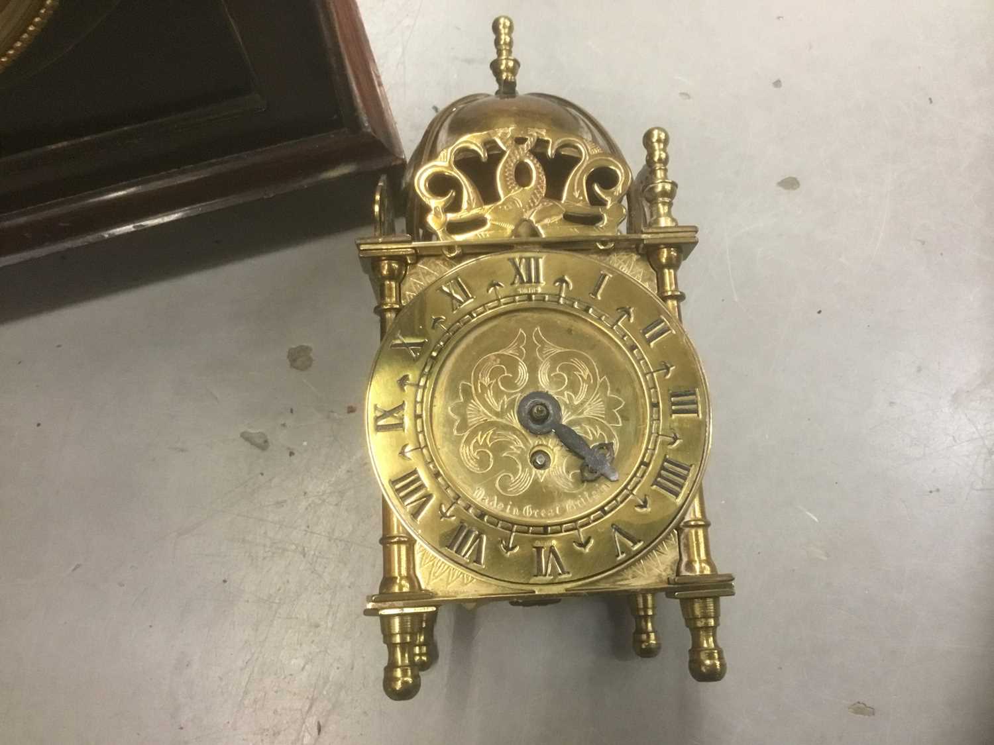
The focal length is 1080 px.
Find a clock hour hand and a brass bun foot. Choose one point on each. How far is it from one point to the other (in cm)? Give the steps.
Clock hour hand: at (552, 421), depth ≈ 37.9 cm
Brass bun foot: at (704, 639), depth ≈ 37.5 cm
Offset across the image ≈ 9.2 cm
Depth offset = 37.9 - 37.5 = 0.4 cm
Total distance = √(offset across the image² + depth offset²) = √(9.2² + 0.4²) = 9.2 cm
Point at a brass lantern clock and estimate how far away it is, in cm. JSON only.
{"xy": [537, 379], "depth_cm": 38.7}
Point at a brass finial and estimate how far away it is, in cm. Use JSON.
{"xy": [658, 179], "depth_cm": 40.7}
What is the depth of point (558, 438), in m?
0.380
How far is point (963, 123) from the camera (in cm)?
49.5
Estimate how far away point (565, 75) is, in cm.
51.5
